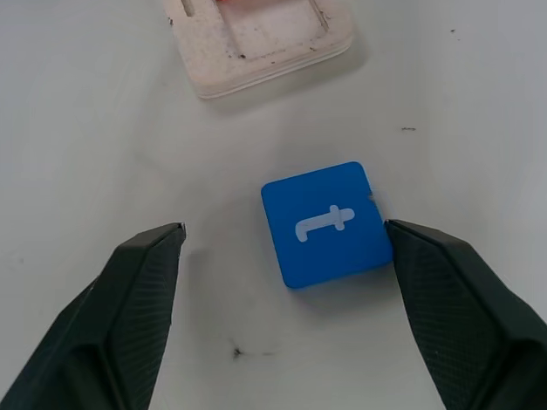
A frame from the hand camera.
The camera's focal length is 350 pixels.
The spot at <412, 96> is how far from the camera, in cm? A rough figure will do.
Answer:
approx. 13 cm
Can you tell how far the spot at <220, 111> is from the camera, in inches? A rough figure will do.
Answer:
approx. 5 in
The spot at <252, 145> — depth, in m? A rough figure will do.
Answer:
approx. 0.13 m
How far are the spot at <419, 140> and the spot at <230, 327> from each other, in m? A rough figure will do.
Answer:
approx. 0.09 m
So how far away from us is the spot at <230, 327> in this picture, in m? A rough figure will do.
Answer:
approx. 0.11 m
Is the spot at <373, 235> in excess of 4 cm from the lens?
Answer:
yes
